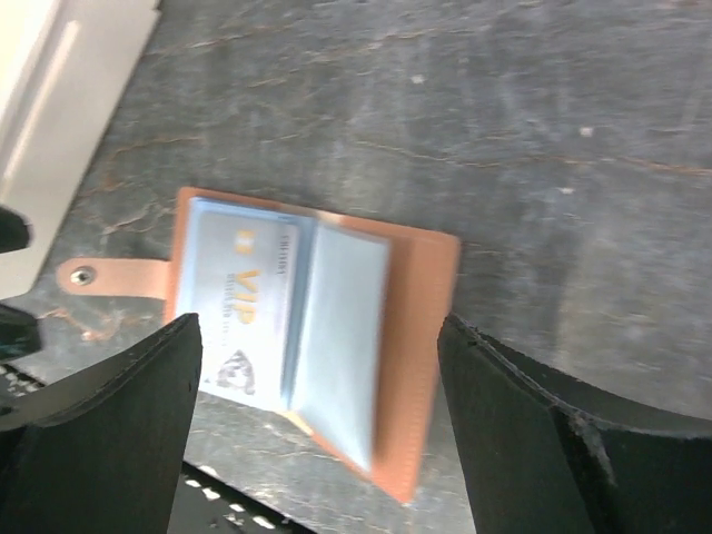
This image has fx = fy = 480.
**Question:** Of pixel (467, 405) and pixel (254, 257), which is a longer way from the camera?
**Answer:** pixel (254, 257)

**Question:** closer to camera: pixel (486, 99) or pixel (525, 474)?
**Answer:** pixel (525, 474)

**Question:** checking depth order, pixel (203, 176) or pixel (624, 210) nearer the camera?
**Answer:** pixel (624, 210)

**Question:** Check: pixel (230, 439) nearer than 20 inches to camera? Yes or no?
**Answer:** yes

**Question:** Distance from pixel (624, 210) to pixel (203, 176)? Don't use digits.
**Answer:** eight inches

